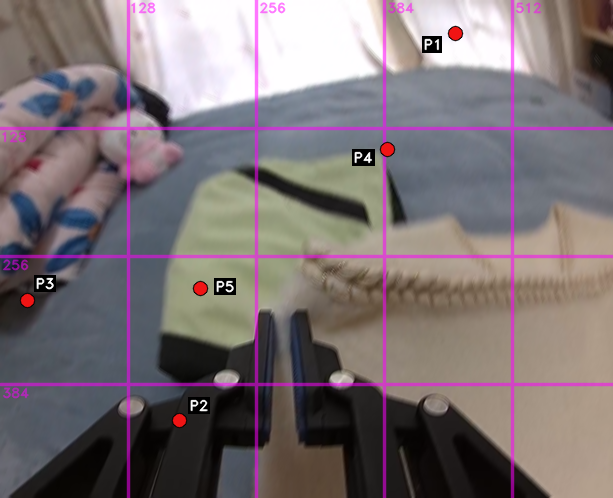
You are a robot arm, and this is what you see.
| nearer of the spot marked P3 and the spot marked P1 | spot marked P3 |
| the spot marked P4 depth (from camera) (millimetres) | 497 |
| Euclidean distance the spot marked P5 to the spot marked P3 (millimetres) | 445 |
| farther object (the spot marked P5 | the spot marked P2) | spot marked P5 |
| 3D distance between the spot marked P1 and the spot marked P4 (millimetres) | 827 |
